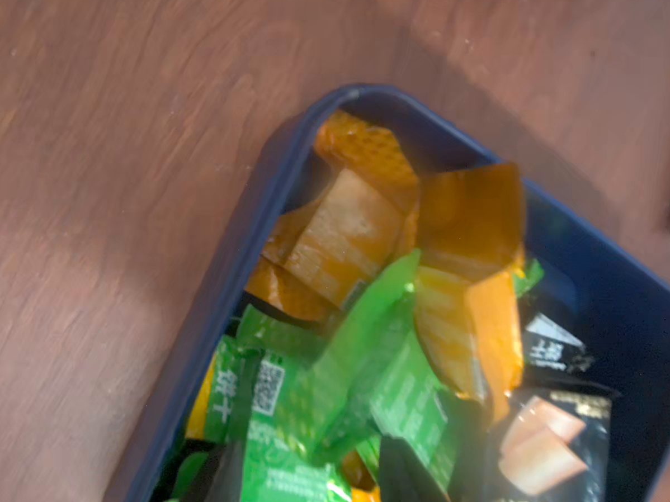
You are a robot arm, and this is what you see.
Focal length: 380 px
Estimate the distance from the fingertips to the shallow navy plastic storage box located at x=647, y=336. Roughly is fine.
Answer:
6 inches
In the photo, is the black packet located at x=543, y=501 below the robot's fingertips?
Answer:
yes
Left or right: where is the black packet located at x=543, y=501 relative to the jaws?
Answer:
right
